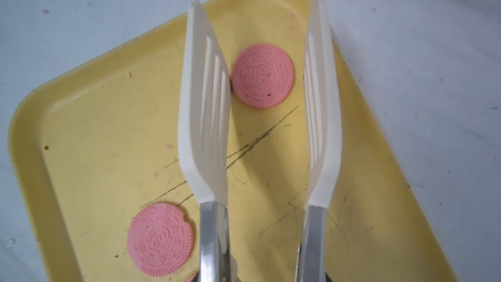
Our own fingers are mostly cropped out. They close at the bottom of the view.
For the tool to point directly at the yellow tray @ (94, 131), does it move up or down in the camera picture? up
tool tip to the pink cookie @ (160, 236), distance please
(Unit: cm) around 7.4 cm
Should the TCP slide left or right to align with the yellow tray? left
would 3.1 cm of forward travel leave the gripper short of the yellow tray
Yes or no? yes
